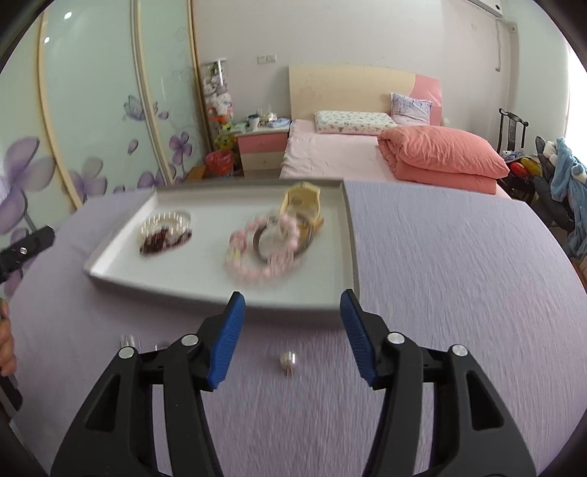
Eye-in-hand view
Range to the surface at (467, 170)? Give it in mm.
Around 837 millimetres.
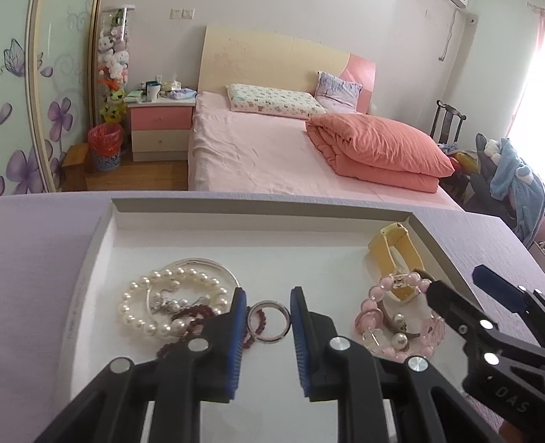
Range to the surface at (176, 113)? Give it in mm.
Around 1553 millimetres.
